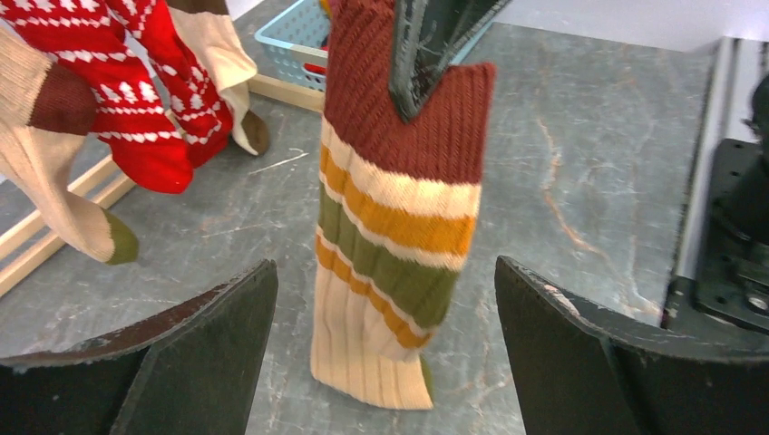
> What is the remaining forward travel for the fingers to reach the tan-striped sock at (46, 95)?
13.0 cm.
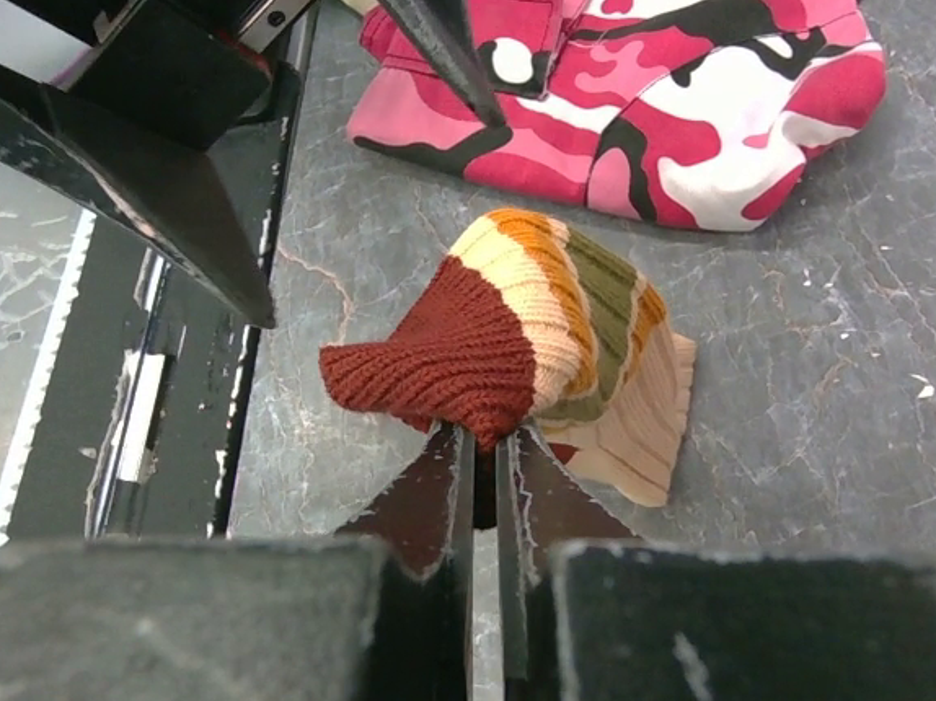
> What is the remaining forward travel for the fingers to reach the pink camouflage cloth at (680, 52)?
26.6 cm.
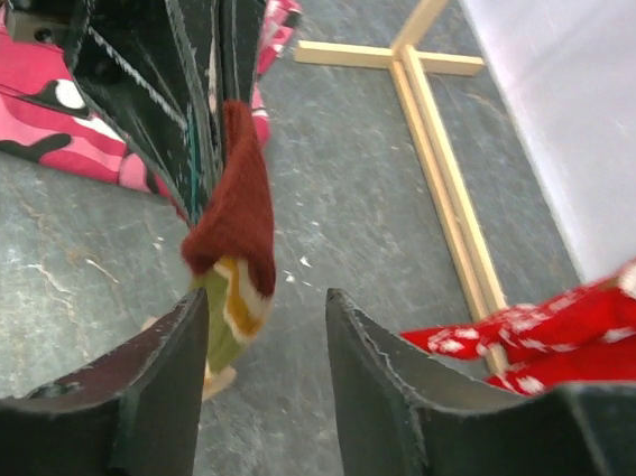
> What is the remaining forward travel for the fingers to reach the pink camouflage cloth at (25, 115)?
27.8 cm.
